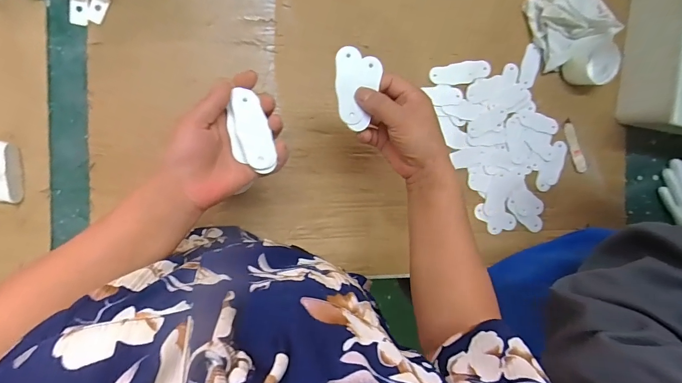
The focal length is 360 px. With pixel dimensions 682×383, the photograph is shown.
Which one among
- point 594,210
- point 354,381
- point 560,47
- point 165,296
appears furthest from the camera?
point 594,210

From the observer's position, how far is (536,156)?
0.61 metres

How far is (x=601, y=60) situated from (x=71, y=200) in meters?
0.83

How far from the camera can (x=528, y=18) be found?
583mm

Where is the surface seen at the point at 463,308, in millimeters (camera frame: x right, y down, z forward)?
(116, 112, 350)

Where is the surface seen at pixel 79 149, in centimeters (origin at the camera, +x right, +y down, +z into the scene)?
(-35.8, -5.7, 49.3)

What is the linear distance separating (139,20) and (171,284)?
416 millimetres

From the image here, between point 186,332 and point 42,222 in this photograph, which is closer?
point 186,332

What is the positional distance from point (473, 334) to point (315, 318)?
13.6 centimetres

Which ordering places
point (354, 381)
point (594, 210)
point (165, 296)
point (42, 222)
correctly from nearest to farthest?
point (354, 381)
point (165, 296)
point (42, 222)
point (594, 210)

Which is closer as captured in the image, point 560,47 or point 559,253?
point 559,253

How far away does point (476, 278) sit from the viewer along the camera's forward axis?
35.5 cm

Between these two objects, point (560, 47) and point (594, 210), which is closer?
point (560, 47)

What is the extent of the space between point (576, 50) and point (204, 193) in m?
0.59

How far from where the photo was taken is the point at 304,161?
1.801 feet

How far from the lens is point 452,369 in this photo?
26.3cm

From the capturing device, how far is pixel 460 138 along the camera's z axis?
0.58 m

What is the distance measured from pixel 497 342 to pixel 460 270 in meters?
0.10

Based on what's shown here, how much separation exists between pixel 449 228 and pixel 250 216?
0.28 m

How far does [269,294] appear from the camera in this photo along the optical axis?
0.809ft

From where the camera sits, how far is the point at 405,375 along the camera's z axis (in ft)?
0.69

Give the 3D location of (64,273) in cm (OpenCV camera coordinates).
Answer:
(-21.4, 6.3, 28.0)

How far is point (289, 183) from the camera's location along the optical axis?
1.776 feet
